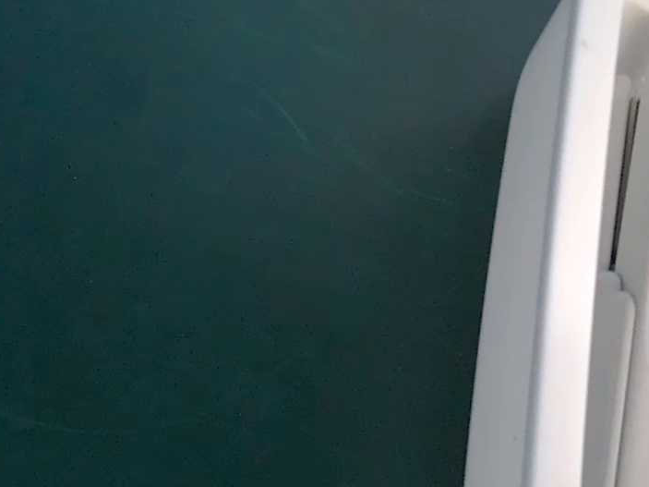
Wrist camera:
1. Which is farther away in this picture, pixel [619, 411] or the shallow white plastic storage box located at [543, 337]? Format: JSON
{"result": "pixel [619, 411]"}
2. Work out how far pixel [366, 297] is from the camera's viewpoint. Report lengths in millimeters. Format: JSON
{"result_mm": 156}
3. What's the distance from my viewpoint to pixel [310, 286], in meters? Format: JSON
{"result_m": 0.154}
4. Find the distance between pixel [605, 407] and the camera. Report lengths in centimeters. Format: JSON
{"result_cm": 11.3}
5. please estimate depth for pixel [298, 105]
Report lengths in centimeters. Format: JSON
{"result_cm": 16.4}
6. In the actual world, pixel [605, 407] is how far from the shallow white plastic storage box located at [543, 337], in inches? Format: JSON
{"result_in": 1.9}
